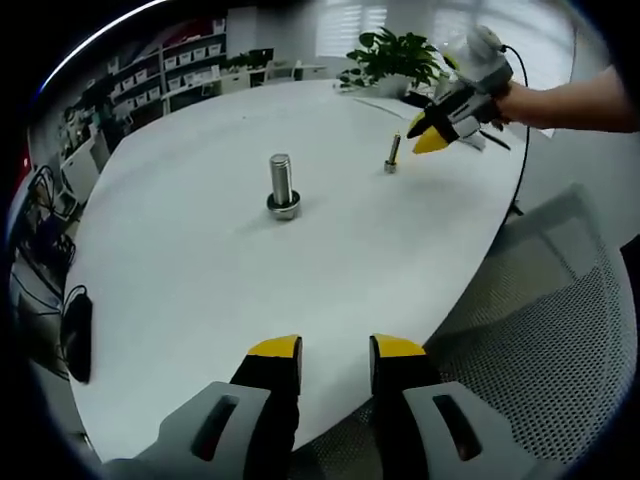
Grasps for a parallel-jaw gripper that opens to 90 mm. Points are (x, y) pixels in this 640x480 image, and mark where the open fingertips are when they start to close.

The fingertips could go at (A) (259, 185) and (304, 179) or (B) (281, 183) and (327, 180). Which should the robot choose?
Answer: A

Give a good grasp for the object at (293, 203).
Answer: [[262, 187], [302, 183]]

